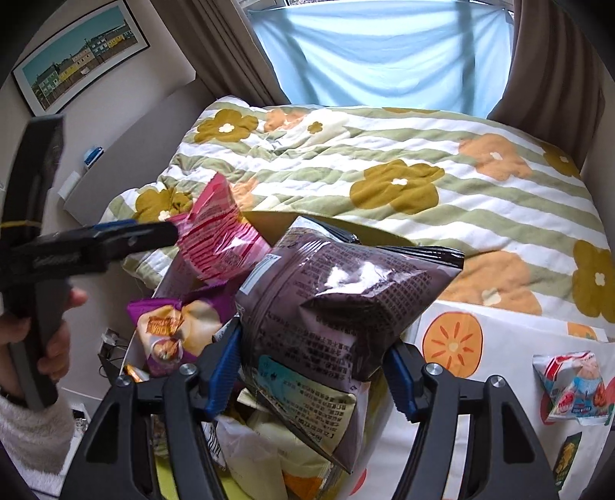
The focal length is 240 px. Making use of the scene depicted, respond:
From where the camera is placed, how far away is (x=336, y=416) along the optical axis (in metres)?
0.087

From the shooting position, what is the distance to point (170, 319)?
19.2cm

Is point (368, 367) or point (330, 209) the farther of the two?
point (330, 209)

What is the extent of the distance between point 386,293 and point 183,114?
1.525m

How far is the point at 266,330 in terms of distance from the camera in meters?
0.102

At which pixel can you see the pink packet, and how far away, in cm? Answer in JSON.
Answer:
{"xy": [216, 239], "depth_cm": 20.7}

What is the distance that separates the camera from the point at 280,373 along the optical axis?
9.7cm

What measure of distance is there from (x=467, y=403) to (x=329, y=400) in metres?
0.058

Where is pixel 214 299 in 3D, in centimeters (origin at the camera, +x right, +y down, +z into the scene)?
(-8.5, 3.5, 20.2)

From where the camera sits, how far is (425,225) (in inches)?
21.84

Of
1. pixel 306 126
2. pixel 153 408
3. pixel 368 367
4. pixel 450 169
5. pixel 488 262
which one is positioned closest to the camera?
pixel 153 408

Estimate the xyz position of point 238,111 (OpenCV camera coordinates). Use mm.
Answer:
(-381, -824, 1064)

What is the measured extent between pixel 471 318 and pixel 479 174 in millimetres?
608

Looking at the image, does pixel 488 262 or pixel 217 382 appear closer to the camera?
pixel 217 382

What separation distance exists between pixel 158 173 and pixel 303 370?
1334mm

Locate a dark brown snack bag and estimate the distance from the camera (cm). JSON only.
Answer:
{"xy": [339, 308], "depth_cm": 9.3}

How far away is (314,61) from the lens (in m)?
1.018

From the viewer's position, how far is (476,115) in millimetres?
888

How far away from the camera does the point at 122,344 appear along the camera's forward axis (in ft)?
3.155
